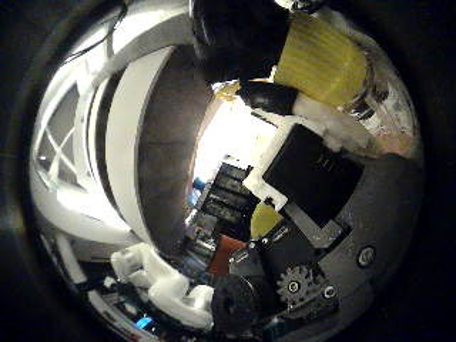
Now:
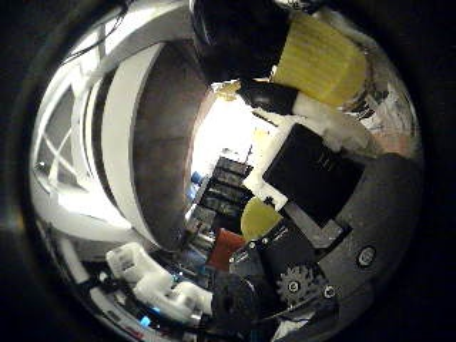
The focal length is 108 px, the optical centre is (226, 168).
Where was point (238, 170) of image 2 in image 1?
[239, 176]
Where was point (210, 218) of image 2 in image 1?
[210, 225]
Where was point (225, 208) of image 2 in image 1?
[226, 215]
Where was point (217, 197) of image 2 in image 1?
[218, 203]
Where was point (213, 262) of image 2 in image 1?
[212, 270]
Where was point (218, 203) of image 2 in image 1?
[219, 209]
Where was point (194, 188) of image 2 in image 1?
[195, 194]
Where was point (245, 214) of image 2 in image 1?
[255, 216]
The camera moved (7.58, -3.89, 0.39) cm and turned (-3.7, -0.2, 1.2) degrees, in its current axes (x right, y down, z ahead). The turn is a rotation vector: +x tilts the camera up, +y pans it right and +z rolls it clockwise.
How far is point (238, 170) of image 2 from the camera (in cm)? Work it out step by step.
Same point in image 1: (239, 176)
Lens distortion: small
Without the rotation = (239, 176) rotated by (3.7, 0.2, -1.2) degrees = (239, 169)
Parallax in x = 239 − 238 = 1 px, too small to triangulate
Depth ≈ 393.9 cm
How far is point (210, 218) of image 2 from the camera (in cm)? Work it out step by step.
Same point in image 1: (210, 225)
Lens distortion: small
Without the rotation = (210, 225) rotated by (3.7, 0.2, -1.2) degrees = (212, 217)
Parallax in x = 212 − 210 = 2 px, too small to triangulate
Depth ≈ 382.6 cm
